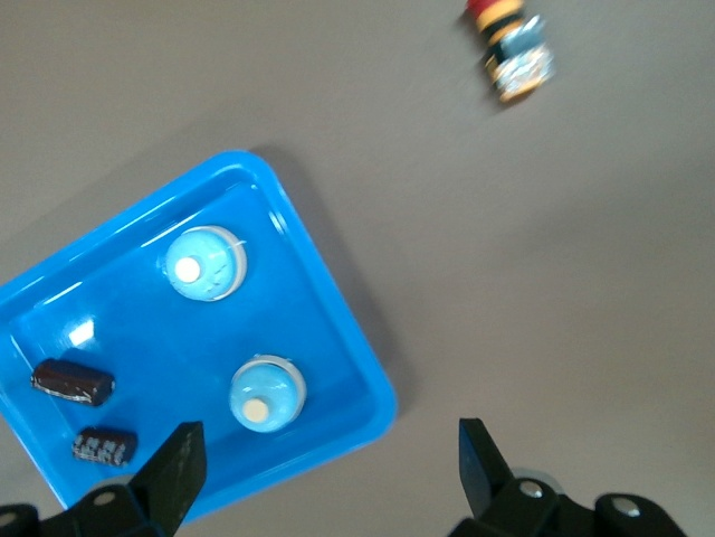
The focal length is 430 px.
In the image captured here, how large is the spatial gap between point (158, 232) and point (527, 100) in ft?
1.055

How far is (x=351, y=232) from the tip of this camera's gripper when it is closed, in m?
0.216

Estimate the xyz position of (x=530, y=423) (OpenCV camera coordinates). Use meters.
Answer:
(0.147, 0.132, 0.371)

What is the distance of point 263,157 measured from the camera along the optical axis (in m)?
0.357

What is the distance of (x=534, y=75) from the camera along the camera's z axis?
30.3cm

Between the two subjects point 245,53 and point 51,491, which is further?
point 51,491

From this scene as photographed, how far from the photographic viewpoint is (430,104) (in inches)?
13.29

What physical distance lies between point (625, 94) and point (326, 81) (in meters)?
0.228

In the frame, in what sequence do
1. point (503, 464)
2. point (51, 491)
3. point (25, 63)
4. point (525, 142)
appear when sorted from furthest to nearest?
point (51, 491) → point (25, 63) → point (525, 142) → point (503, 464)

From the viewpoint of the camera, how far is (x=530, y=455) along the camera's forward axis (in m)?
0.375

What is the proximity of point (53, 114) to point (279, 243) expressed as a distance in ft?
0.744

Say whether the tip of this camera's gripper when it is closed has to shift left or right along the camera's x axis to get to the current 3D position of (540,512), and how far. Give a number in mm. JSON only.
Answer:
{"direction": "right", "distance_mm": 51}

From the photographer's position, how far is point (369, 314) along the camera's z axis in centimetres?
37.0

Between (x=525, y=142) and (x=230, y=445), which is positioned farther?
(x=230, y=445)

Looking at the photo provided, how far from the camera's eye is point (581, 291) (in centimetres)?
34.9

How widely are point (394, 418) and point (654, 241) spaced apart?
10.13 inches

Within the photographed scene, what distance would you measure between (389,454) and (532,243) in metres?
0.223

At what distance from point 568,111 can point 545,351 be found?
0.631ft

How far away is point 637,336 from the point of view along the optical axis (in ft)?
1.148

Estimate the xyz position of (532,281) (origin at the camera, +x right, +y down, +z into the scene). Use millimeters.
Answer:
(140, 9, 352)

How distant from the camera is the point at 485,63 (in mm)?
328

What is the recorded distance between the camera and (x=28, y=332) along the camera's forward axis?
40.3 centimetres

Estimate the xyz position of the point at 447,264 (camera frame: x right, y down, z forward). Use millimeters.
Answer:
(72, -5, 356)

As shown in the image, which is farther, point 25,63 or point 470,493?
point 25,63

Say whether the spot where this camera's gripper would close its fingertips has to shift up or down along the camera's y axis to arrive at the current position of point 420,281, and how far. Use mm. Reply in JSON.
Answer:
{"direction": "up", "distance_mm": 51}

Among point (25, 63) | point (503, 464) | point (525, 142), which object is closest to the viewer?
point (503, 464)

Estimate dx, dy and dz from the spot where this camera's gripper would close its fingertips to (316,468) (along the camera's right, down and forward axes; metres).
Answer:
(-0.029, 0.124, 0.235)
